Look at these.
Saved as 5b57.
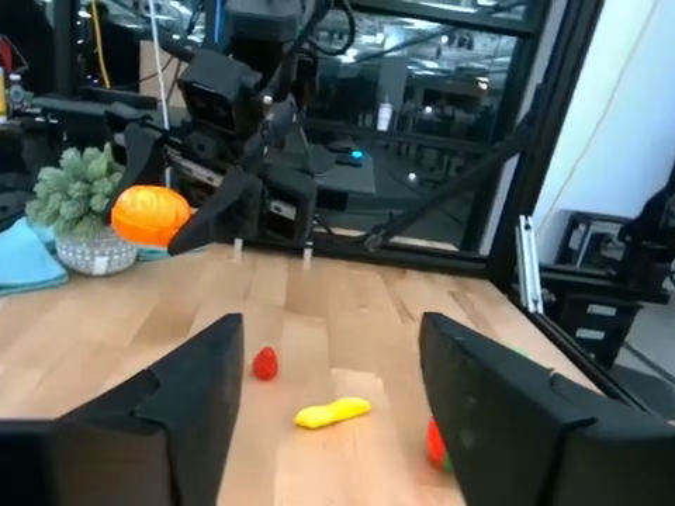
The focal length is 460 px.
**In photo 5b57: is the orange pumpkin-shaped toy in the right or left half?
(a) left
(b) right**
(a) left

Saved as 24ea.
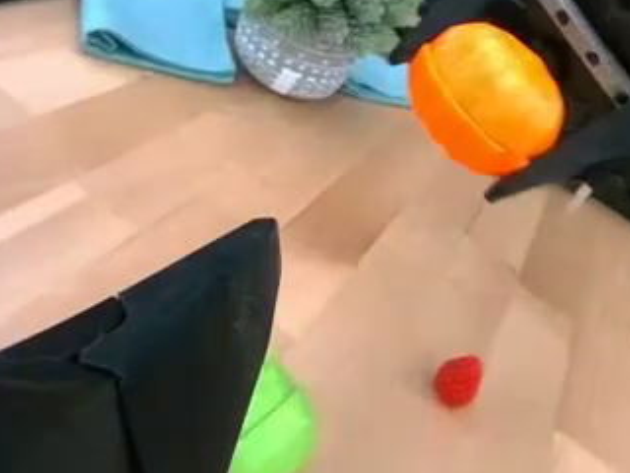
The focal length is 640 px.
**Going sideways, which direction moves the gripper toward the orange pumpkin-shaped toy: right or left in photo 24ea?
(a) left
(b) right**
(b) right

